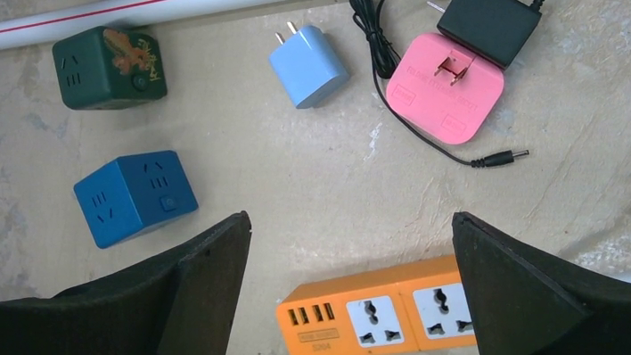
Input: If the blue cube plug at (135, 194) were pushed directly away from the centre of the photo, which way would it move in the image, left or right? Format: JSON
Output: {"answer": "left"}
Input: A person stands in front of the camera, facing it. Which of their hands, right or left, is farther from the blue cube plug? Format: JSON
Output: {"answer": "left"}
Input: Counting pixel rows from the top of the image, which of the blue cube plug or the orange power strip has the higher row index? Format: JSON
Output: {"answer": "the orange power strip"}
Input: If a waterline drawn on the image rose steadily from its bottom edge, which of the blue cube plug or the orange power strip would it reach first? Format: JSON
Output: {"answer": "the orange power strip"}
